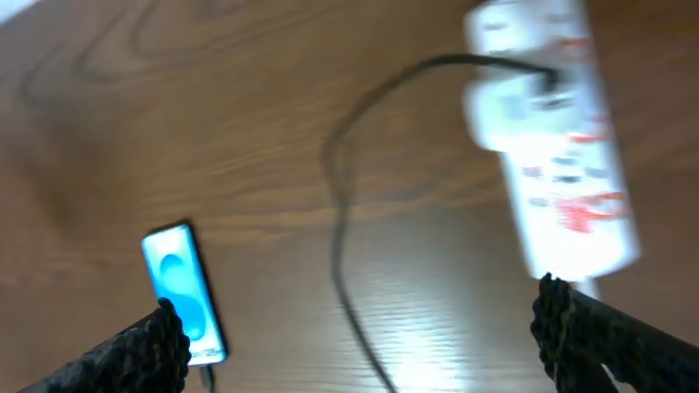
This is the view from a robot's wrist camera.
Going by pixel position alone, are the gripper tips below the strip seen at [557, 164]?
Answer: Yes.
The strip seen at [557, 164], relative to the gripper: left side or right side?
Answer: Right.
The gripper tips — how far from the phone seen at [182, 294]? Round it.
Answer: 36 centimetres.
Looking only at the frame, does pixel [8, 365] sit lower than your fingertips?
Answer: Yes.
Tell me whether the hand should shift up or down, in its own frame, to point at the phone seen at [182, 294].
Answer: Down.
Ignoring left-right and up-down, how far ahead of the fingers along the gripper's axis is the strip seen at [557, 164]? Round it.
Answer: 16 centimetres.
